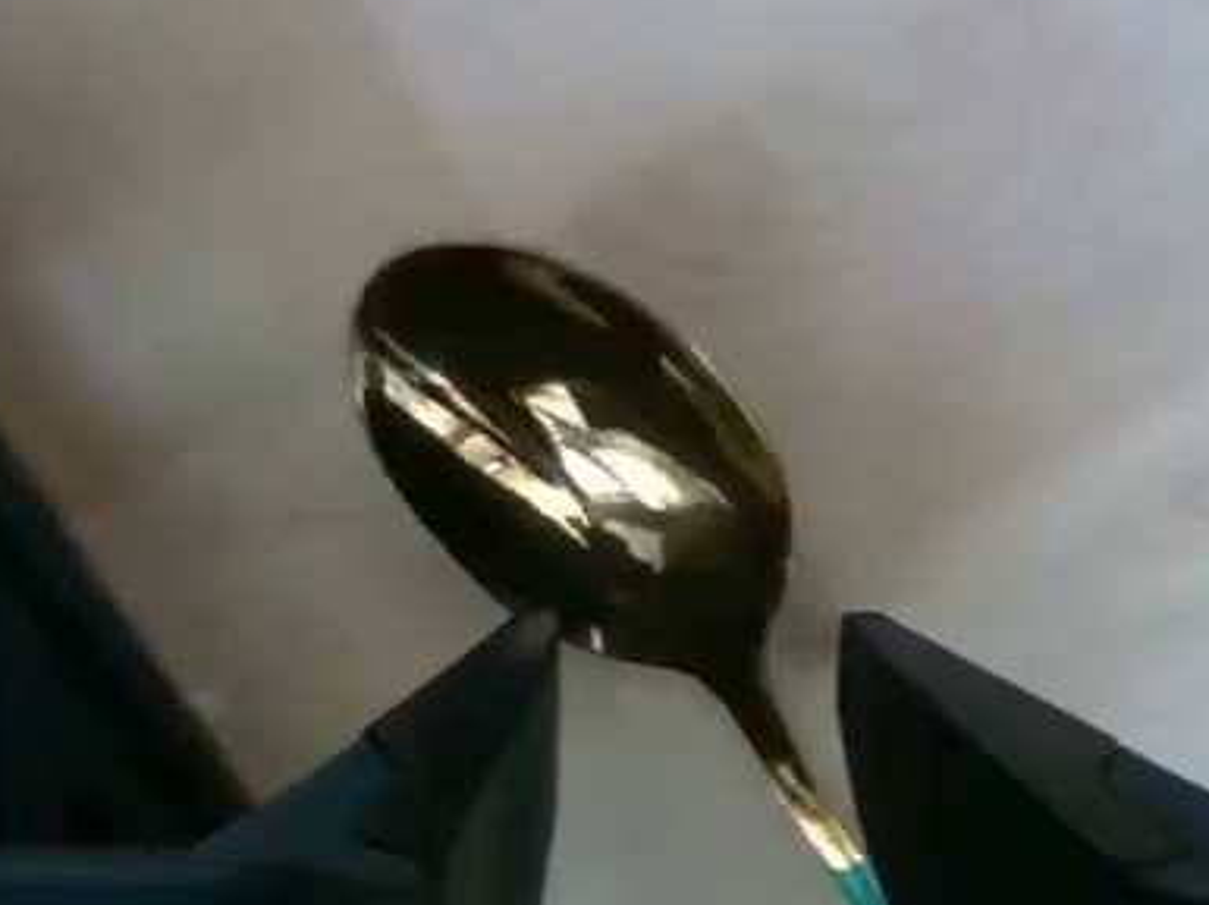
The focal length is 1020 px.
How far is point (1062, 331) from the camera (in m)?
0.10
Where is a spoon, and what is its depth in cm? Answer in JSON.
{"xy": [573, 466], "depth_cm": 10.0}
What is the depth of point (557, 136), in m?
0.10
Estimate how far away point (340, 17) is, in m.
0.10
